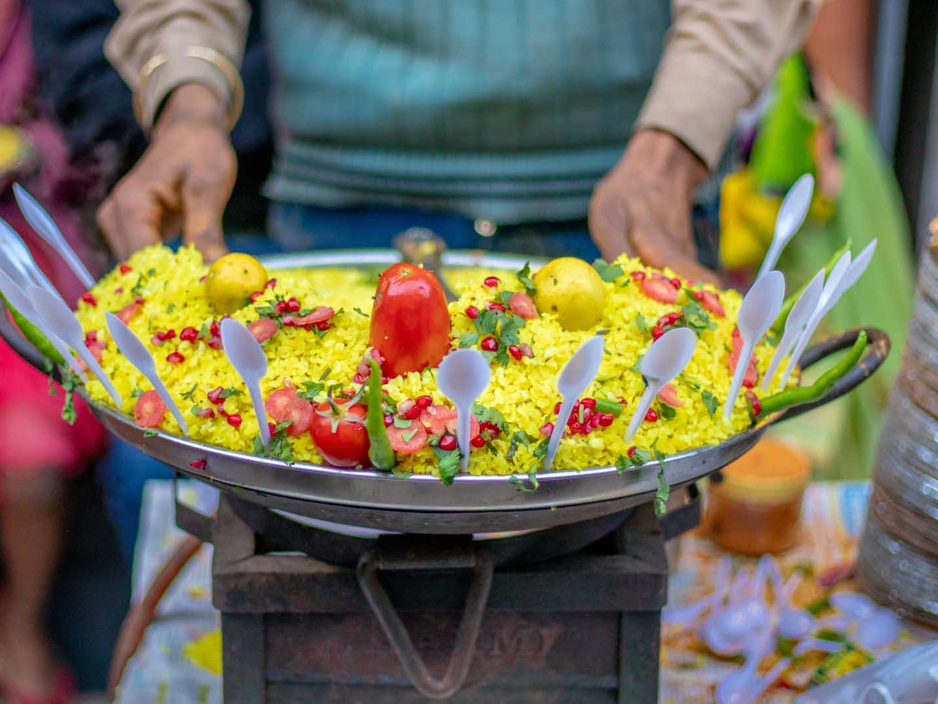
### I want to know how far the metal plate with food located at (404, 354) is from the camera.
roughly 0.964 m

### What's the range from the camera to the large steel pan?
roughly 0.885 m

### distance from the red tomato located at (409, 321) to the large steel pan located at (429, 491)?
roughly 0.125 m

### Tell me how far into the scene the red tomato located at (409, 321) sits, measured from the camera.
roughly 0.956 m

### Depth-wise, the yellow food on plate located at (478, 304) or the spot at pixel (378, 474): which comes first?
the spot at pixel (378, 474)

